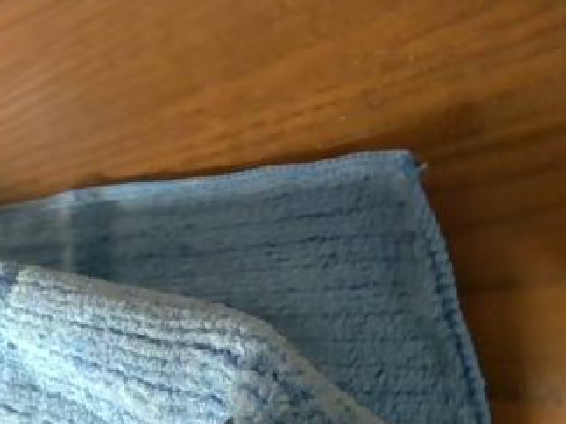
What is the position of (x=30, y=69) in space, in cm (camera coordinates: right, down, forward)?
(-11.4, -6.4, 25.6)

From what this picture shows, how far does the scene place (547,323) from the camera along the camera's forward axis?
0.14 meters

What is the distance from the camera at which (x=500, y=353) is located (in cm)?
14.4

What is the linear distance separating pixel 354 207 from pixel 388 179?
1.2cm

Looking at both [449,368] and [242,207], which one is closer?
[449,368]

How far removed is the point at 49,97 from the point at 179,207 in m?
0.09

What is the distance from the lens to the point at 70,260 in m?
0.23

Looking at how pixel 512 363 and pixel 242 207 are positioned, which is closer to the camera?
pixel 512 363

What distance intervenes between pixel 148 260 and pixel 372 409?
0.320ft

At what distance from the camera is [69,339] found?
0.16 m

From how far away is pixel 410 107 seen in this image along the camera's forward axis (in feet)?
0.53

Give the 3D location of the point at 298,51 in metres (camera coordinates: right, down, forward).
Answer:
(0.005, -0.050, 0.183)

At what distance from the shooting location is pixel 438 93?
0.16m

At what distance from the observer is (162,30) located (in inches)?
8.46

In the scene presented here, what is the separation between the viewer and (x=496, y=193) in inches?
5.84

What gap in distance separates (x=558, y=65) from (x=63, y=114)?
0.614 feet

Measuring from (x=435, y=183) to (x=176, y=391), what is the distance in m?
0.09

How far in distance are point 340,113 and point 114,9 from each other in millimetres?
114

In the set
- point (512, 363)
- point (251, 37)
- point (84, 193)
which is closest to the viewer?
point (512, 363)

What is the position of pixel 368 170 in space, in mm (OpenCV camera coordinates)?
(24, -11, 165)

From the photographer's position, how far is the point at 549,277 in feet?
0.46

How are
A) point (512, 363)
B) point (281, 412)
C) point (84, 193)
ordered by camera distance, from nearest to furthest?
point (281, 412)
point (512, 363)
point (84, 193)
